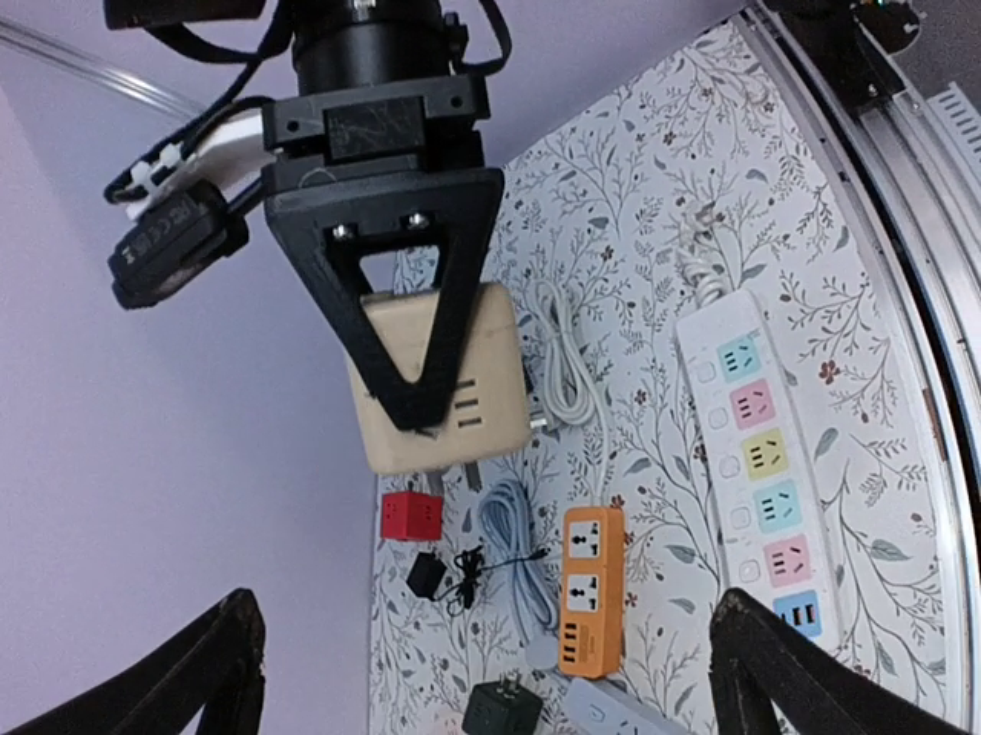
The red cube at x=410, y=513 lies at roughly 61.9 centimeters from the camera.
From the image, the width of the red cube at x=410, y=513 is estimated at 7.5 centimeters.
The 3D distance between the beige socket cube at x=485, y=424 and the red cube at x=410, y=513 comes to 48.1 centimeters.
